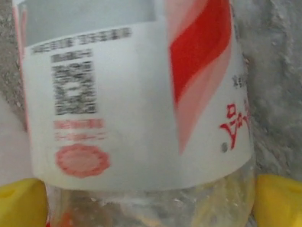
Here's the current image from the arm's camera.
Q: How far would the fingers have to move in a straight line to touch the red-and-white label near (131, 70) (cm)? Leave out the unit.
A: 4.7
